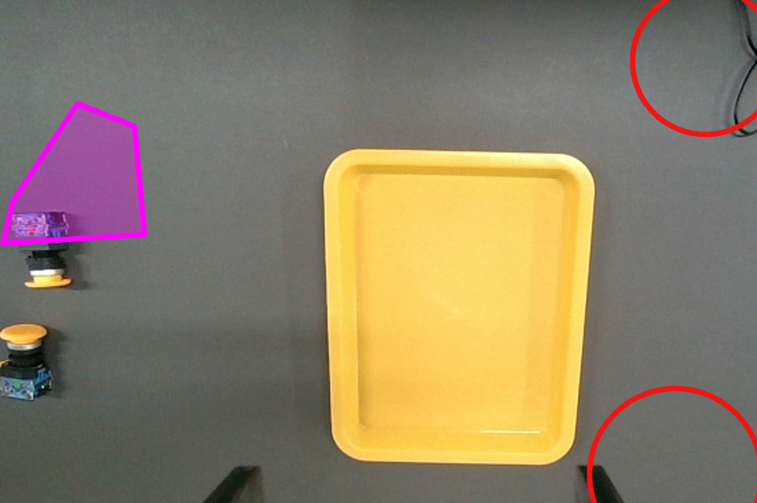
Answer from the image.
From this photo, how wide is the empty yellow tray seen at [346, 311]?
265 millimeters wide.
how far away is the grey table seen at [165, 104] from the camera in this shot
About 534 millimeters.
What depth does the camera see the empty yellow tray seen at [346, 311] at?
It's about 557 millimeters away.
